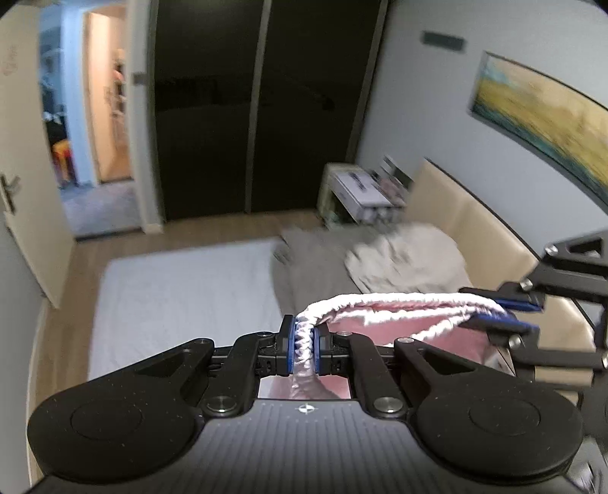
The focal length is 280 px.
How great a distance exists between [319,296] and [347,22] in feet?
6.651

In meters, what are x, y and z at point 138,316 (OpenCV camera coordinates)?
(-0.772, 0.284, 1.119)

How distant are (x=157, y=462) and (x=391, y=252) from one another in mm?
1259

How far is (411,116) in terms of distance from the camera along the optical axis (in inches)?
70.05

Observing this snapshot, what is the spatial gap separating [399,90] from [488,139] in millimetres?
890

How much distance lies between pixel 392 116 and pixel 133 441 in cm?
233.5

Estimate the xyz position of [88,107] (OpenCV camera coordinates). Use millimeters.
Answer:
(-2408, -1626, 2117)

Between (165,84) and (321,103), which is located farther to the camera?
(321,103)

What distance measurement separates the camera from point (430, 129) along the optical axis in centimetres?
164.0

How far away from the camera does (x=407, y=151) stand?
1.897 metres

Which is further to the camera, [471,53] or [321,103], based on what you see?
[321,103]

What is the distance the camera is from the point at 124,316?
1098 mm

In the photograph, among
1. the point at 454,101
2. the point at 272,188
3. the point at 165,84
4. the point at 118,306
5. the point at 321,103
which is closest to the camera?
the point at 118,306

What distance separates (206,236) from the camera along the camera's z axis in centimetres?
225.2

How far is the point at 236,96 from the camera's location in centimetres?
182.4

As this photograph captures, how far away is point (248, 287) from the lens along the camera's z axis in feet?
4.496

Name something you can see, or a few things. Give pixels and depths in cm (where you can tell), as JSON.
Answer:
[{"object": "doorway", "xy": [87, 133], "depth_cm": 225.1}, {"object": "bed", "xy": [182, 289], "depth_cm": 128.3}, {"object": "wardrobe", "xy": [262, 110], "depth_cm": 196.5}, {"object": "pink garment", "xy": [398, 308]}]

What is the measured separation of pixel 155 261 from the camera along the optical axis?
138.1 cm
